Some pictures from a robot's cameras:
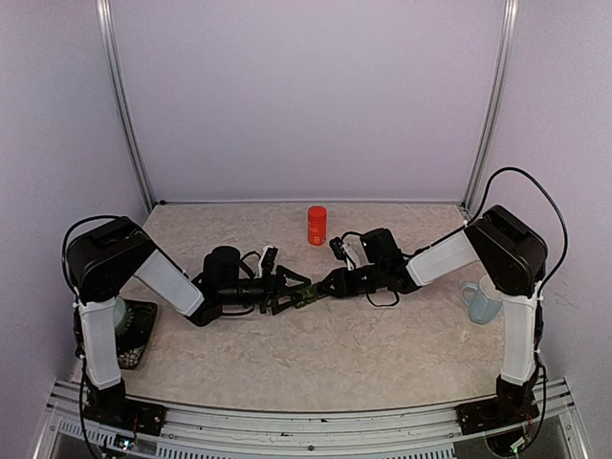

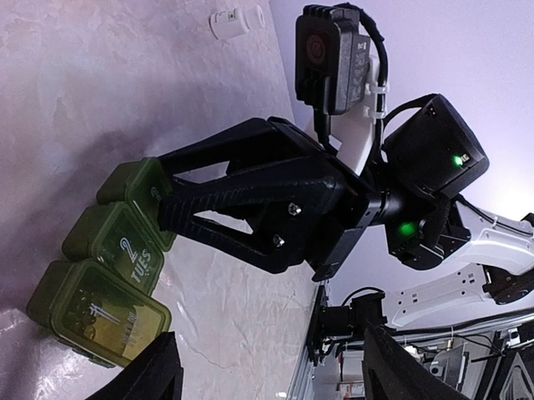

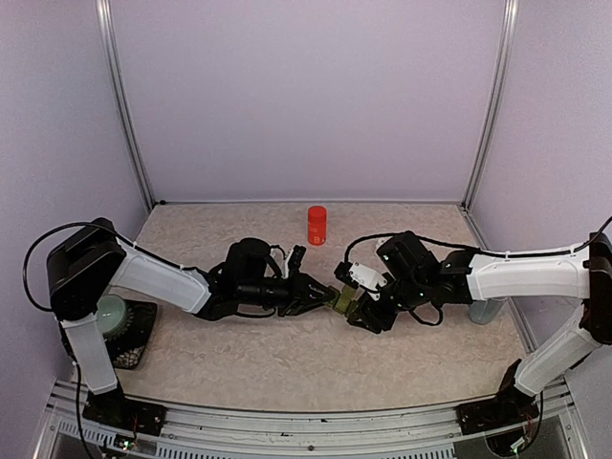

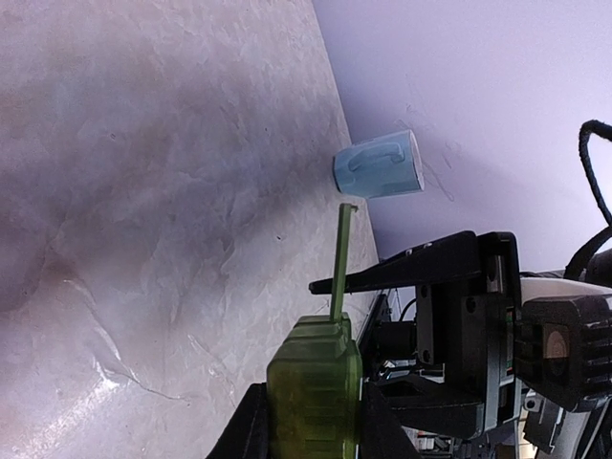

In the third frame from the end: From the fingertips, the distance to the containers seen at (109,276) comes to 62 millimeters.
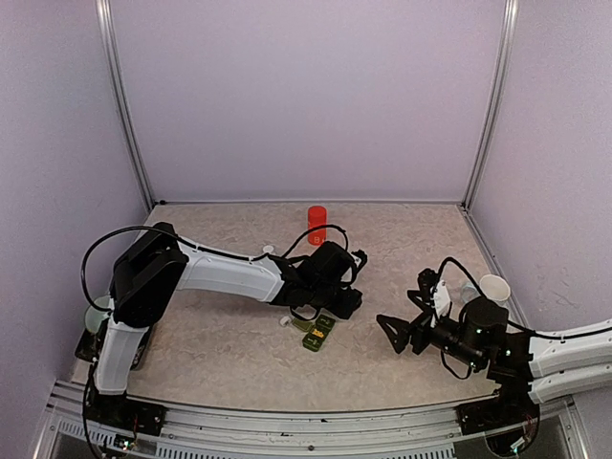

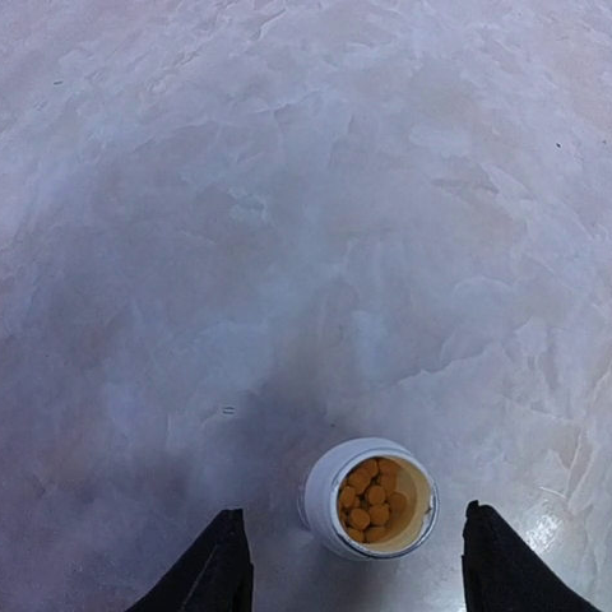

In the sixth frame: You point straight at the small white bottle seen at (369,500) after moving 2 millimeters right and 15 millimeters up.
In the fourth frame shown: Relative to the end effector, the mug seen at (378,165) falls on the right.
